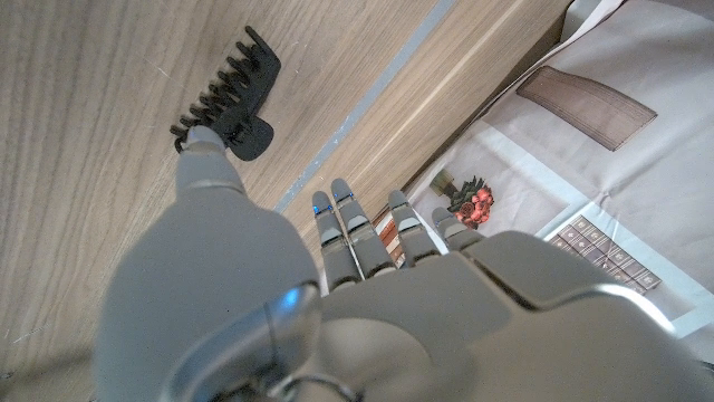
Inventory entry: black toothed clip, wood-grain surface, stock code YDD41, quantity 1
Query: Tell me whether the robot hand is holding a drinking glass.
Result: No, it isn't.
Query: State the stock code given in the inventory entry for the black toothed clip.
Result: The stock code is YDD41.
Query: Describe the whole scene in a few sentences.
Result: A grey robotic hand with several fingers reaches over a wood-grain surface, where a black toothed clip-like object lies near the thumb. A lighter strip runs across the surface, and to the right is a pale printed sheet or fabric showing reddish flowers and brown shapes.
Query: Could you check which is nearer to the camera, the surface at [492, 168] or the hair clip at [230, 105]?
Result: the hair clip at [230, 105]
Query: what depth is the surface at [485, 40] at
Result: about 33 cm
